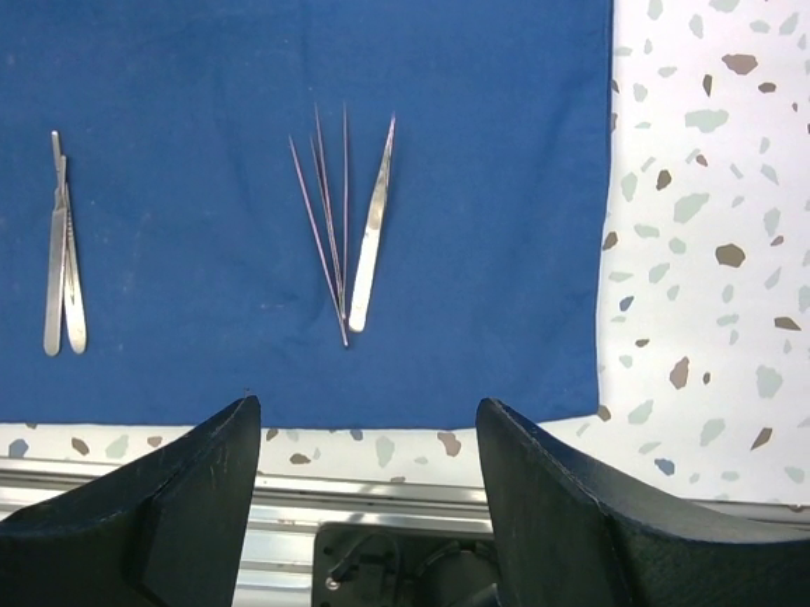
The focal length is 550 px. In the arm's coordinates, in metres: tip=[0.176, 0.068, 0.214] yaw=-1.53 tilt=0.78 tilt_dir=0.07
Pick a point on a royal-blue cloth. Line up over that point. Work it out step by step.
Royal-blue cloth: pixel (175, 98)
Spot straight below the gripper: (377, 341)
Error right in the image ≈ -0.122 m
Error up in the image ≈ 0.147 m
Image right, in the arm's axes = (cos(yaw), sin(yaw)) = (cos(-1.53), sin(-1.53)) = (0.041, -0.999)
Image up, in the arm's axes = (-sin(yaw), cos(yaw)) = (0.999, 0.041)
Move = error right * image right + error up * image up = -0.122 * (0.041, -0.999) + 0.147 * (0.999, 0.041) = (0.142, 0.128) m
Goal = tip + move = (0.176, 0.068) + (0.142, 0.128) = (0.318, 0.196) m
Distance to move = sqrt(0.142^2 + 0.128^2) = 0.191 m
Lined up to begin with (within 0.02 m)? 0.191 >= 0.02, so no
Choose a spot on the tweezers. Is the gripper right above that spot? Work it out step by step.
Tweezers: pixel (63, 283)
Spot straight below the gripper: (377, 341)
Error right in the image ≈ -0.200 m
Error up in the image ≈ 0.036 m
Image right, in the arm's axes = (cos(yaw), sin(yaw)) = (cos(-1.53), sin(-1.53)) = (0.041, -0.999)
Image up, in the arm's axes = (-sin(yaw), cos(yaw)) = (0.999, 0.041)
Move = error right * image right + error up * image up = -0.200 * (0.041, -0.999) + 0.036 * (0.999, 0.041) = (0.028, 0.201) m
Goal = tip + move = (0.176, 0.068) + (0.028, 0.201) = (0.204, 0.269) m
Distance to move = sqrt(0.028^2 + 0.201^2) = 0.203 m
Lined up (within 0.02 m)? 0.203 >= 0.02, so no
